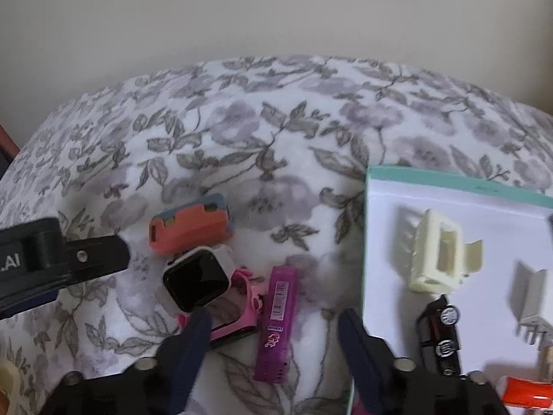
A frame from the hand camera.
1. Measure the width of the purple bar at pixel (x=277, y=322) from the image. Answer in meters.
~0.022 m
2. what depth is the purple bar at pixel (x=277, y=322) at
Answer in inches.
~6.6 in
